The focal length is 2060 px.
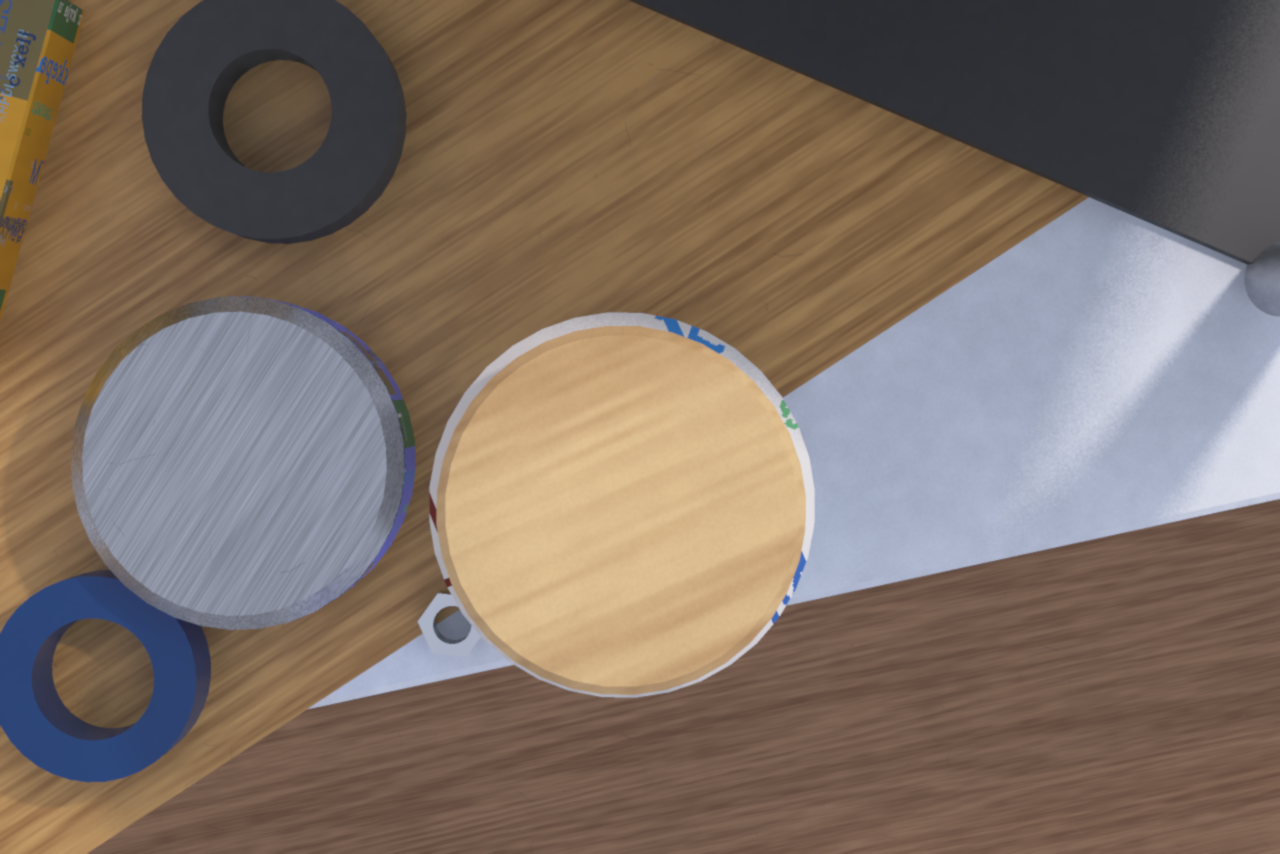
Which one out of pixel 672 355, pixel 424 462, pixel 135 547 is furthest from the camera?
pixel 424 462

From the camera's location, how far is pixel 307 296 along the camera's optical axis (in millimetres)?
555

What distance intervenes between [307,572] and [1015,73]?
22.7 centimetres

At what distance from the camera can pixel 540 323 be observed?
0.555 meters

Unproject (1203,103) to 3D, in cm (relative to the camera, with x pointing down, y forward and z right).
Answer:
(-8.6, 54.8, 15.0)

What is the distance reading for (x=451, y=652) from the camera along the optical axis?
0.549 metres

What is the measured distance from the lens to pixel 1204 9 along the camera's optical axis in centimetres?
54.8

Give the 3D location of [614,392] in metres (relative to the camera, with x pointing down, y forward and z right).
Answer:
(-0.007, 0.423, -0.005)

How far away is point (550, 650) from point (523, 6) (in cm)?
20.5

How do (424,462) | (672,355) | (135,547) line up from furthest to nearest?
(424,462)
(135,547)
(672,355)

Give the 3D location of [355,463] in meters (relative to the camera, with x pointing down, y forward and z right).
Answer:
(0.009, 0.521, -0.072)

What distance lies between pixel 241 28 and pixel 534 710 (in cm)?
71.7

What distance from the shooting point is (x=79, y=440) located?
0.522m

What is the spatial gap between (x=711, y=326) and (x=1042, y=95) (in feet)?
0.351

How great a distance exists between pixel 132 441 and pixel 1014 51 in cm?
25.1

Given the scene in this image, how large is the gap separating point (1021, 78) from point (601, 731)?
0.715 metres

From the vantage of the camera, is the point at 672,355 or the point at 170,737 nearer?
the point at 672,355

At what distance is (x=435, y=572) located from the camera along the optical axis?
21.92 inches

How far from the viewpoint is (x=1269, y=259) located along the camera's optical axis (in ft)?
1.759

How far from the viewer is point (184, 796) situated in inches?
47.23

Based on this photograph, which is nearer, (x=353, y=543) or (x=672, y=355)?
(x=672, y=355)

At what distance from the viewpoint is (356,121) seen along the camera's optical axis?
0.535 metres

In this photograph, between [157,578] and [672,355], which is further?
[157,578]
